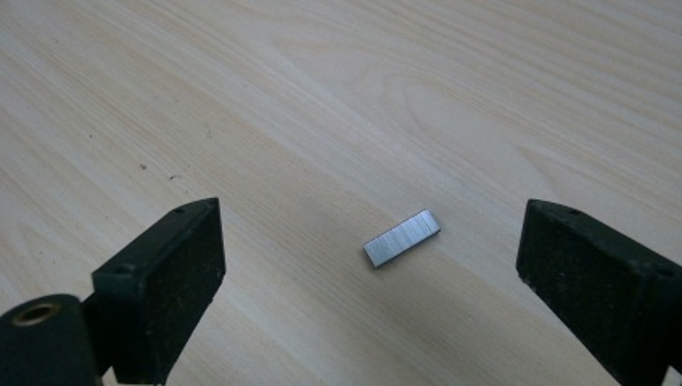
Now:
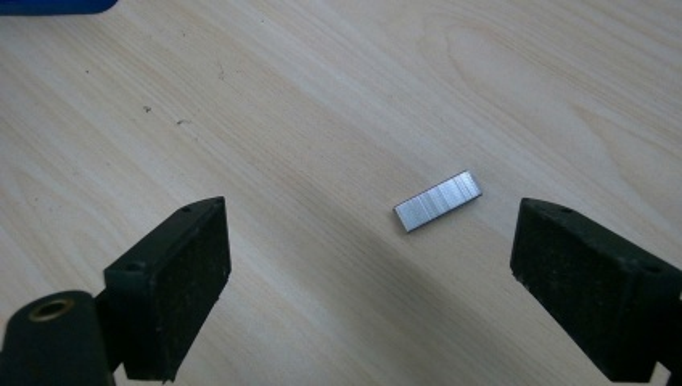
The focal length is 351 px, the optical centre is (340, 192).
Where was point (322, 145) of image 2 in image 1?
[299, 192]
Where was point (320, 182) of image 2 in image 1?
[298, 225]
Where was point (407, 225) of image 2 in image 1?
[375, 261]
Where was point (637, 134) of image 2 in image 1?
[575, 169]
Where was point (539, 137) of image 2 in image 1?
[490, 176]
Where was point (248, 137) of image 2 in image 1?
[233, 188]
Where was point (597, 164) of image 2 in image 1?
[543, 198]
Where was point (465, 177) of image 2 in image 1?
[425, 215]
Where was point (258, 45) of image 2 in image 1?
[241, 107]
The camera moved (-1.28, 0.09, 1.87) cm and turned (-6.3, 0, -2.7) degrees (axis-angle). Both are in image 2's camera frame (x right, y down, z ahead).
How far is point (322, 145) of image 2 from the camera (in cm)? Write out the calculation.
Match in image 1: (299, 192)
Lens distortion: small
With the camera's turn undone = (299, 192) rotated by (6.3, 0, 2.7) degrees = (300, 151)
Shift in x = 300 - 322 = -22 px
Pixels from centre = 300 - 340 = -40 px
Depth = (focal length * move right - pixels from centre * move ahead) / shift = (351 * (-1.28) - (-40) * 1.87) / (-22) = (-449.28 - (-74.8)) / (-22) = -374.48 / (-22) = 17.0 cm
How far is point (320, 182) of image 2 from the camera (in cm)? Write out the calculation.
Match in image 1: (298, 225)
Lens distortion: small
With the camera's turn undone = (298, 225) rotated by (6.3, 0, 2.7) degrees = (298, 184)
Shift in x = 298 - 320 = -22 px
Pixels from centre = 298 - 340 = -42 px
Depth = (focal length * move right - pixels from centre * move ahead) / shift = (351 * (-1.28) - (-42) * 1.87) / (-22) = (-449.28 - (-78.54)) / (-22) = -370.74 / (-22) = 16.9 cm
